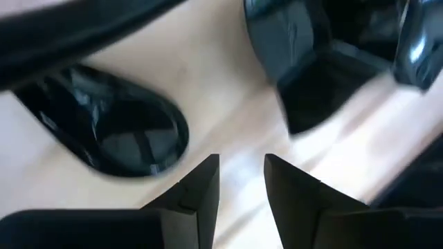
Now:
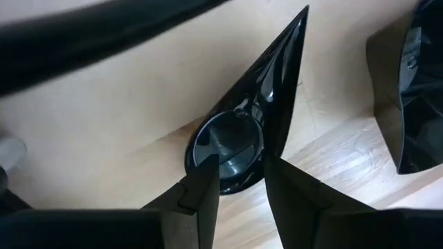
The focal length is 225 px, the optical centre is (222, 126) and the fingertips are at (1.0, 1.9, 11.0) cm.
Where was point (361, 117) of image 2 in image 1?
[261, 91]
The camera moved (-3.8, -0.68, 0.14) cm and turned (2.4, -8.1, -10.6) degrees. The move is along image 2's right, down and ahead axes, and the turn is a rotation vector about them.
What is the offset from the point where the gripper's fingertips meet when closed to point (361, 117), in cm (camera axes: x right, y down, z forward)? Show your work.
In image 1: (261, 91)
Lens distortion: small
Without the rotation = (261, 91) rotated by (-2.4, 8.1, 10.6) degrees = (300, 110)
Disparity in x = 300 - 361 = -61 px
Pixels from centre = 300 - 222 = 78 px
Depth = (focal length * move right - pixels from centre * move ahead) / disparity = (225 * (-3.8) - 78 * 0.14) / (-61) = (-855 - 10.92) / (-61) = -865.92 / (-61) = 14.2 cm
Right of the camera = (x - centre x) * depth / focal length = (361 - 222) * 14.2 / 225 = 8.8 cm
Down from the camera = (y - centre y) * depth / focal length = (117 - 126) * 14.2 / 225 = -0.6 cm
Offset = (right, down, depth) - fingertips = (8.8, -0.6, 14.2) - (1.0, 1.9, 11.0) = (7.8, -2.5, 3.2) cm
Would the fingertips close on that exact spot? no
